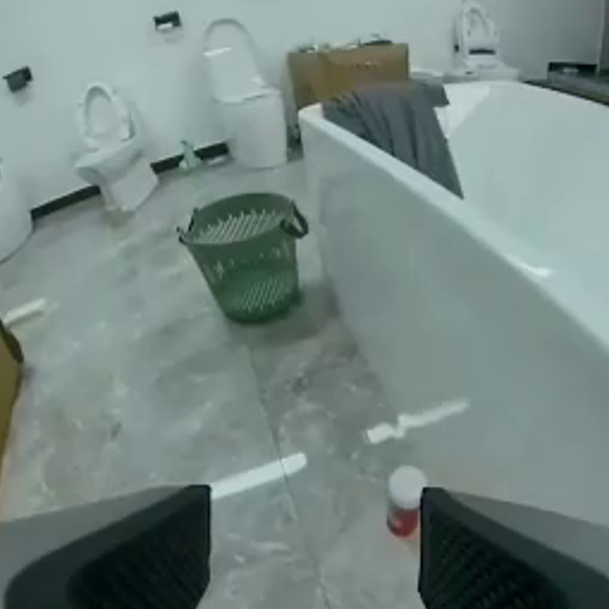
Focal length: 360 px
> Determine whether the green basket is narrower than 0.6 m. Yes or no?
yes
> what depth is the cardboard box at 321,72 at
approx. 1.94 m
